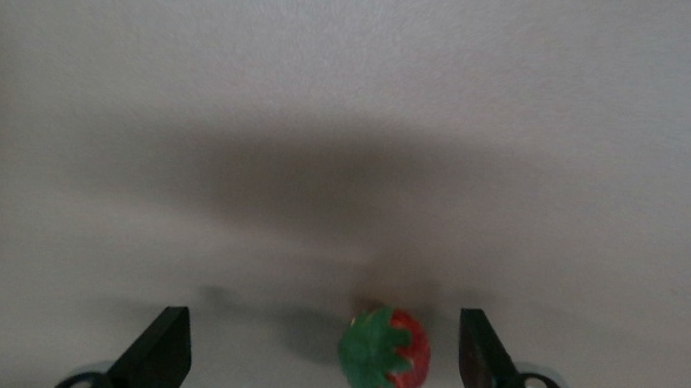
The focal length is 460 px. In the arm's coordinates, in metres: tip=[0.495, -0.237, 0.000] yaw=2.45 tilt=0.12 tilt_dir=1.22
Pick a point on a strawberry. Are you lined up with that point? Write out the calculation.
Strawberry: pixel (383, 347)
Going straight down, the gripper lands at: (326, 310)
Gap right in the image ~ 0.019 m
Gap up in the image ~ -0.001 m
Image right, in the arm's axes = (cos(yaw), sin(yaw)) = (cos(2.45), sin(2.45)) = (-0.770, 0.638)
Image up, in the arm's axes = (-sin(yaw), cos(yaw)) = (-0.638, -0.770)
Move = gap right * image right + gap up * image up = 0.019 * (-0.770, 0.638) + (-0.001) * (-0.638, -0.770) = (-0.014, 0.013) m
Target = tip + move = (0.495, -0.237) + (-0.014, 0.013) = (0.481, -0.224) m
Distance to move = sqrt((-0.014)**2 + 0.013**2) = 0.019 m
Lined up (within 0.02 m)? 0.019 < 0.02, so yes
